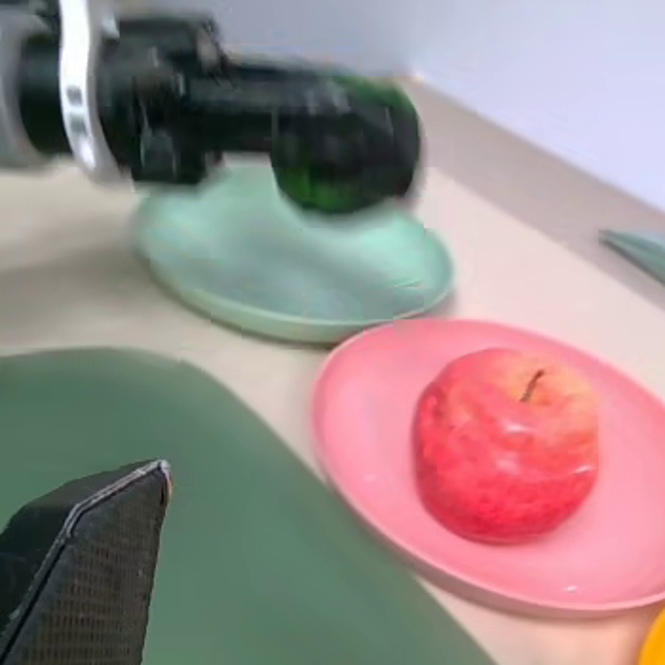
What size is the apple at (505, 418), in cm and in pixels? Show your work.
Actual size: about 7.9 cm
Edge pixels: (505, 348), (505, 542)
Apparent size = 542 - 348 = 194 px
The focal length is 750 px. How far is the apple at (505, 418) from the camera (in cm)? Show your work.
Distance from the camera = focal length * actual size / apparent size = 750 * 7.9 / 194 = 30.5 cm
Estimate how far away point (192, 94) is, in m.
0.287
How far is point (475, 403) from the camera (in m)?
0.284
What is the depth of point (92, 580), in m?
0.075
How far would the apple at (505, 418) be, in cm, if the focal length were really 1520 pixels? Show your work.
Distance from the camera = focal length * actual size / apparent size = 1520 * 7.9 / 194 = 61.9 cm
